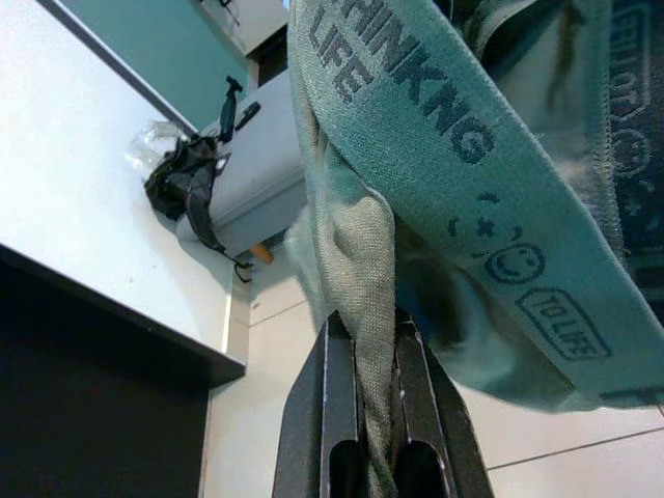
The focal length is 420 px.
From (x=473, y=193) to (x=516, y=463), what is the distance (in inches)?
33.38

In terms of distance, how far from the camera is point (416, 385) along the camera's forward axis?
0.242 feet

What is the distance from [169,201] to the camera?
1.177 meters

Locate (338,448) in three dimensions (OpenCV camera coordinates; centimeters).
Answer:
(0.0, 3.1, 6.5)

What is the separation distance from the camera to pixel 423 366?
0.078m

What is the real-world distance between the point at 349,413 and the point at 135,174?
1.298 metres

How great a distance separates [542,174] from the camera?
7.3cm

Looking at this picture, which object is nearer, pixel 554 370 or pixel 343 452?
pixel 343 452

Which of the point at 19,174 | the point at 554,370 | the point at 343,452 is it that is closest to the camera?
the point at 343,452

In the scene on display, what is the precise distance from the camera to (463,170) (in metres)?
0.079

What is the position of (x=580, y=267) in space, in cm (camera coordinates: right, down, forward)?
(4.7, 0.4, 8.0)

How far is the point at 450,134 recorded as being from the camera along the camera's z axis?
0.078 meters

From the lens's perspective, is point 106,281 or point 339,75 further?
point 106,281

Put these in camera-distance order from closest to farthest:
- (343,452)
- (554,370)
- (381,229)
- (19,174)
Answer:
1. (343,452)
2. (381,229)
3. (554,370)
4. (19,174)

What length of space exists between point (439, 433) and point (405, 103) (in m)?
0.060

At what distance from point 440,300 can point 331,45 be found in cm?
6.7

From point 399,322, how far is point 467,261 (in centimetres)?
1.9

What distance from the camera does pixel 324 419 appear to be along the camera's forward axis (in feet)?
0.223

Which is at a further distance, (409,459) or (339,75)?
(339,75)

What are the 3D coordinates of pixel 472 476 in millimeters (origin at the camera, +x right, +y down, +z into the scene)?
(21, 35, 65)

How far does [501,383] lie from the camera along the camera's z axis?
0.417 ft

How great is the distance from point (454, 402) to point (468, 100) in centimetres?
5.4

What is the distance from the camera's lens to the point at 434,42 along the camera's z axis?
75 millimetres
